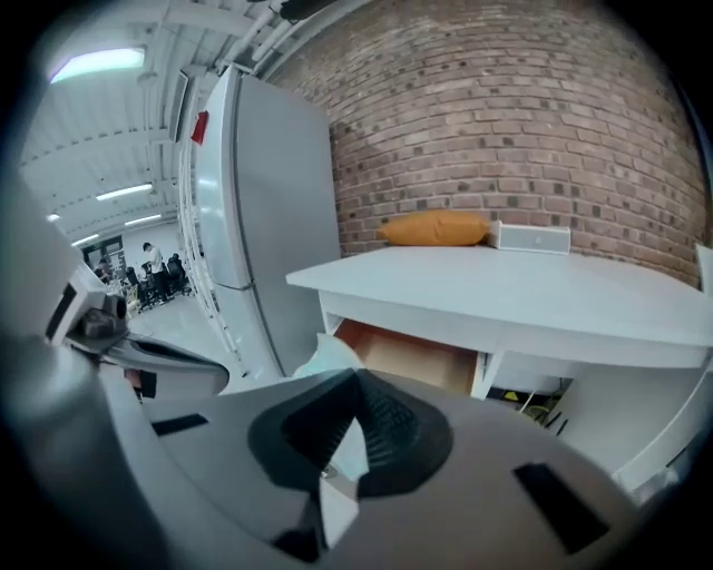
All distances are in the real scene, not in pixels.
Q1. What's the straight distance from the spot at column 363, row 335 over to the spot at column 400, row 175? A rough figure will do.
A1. 68 centimeters

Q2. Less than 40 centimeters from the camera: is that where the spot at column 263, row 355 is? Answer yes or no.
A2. no

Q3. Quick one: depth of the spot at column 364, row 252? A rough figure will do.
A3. 89 centimeters

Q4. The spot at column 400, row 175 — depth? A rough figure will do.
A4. 66 centimeters

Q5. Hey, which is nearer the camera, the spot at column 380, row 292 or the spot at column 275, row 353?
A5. the spot at column 380, row 292

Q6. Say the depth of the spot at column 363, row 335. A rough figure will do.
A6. 44 centimeters

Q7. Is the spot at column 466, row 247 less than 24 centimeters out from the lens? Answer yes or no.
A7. no

